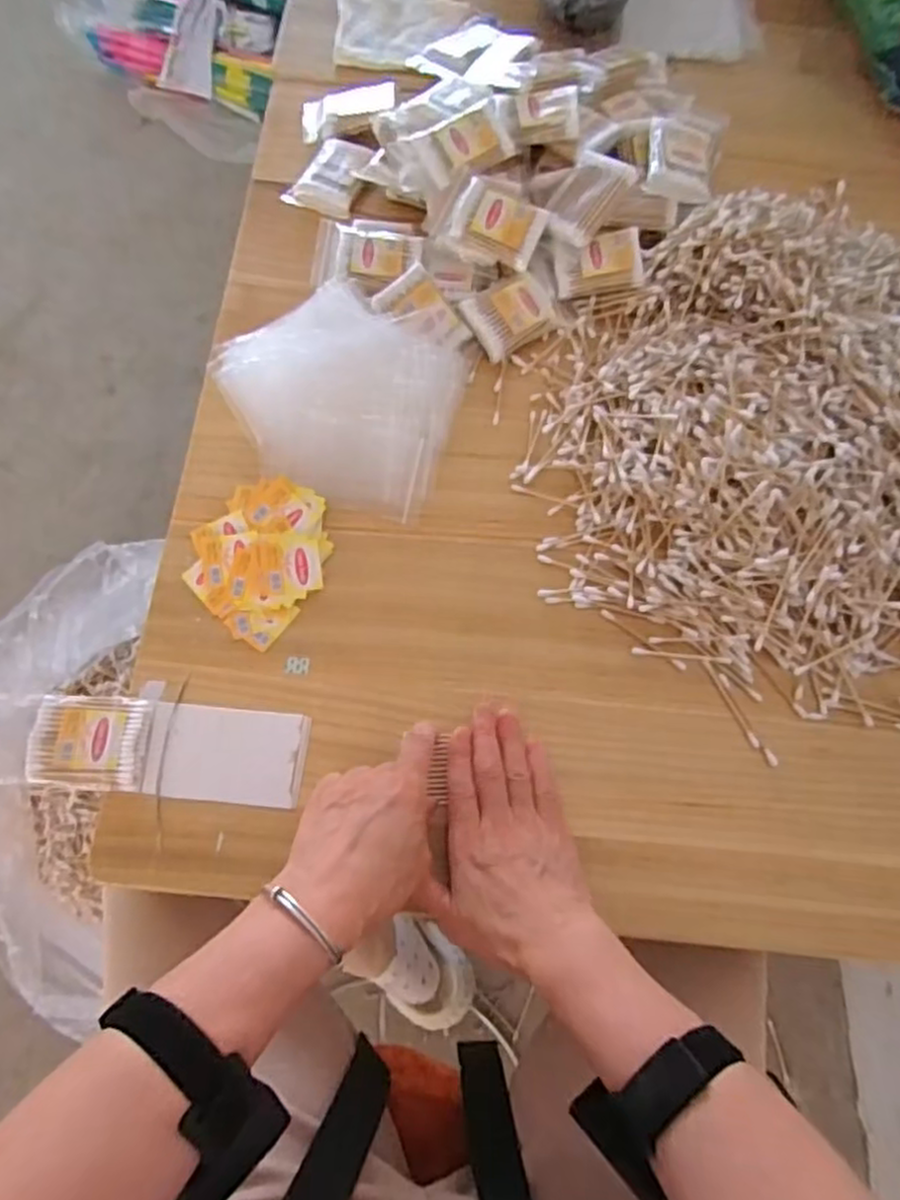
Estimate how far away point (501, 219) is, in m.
0.57
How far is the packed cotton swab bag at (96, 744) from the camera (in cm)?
47.5
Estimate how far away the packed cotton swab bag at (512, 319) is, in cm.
58.8
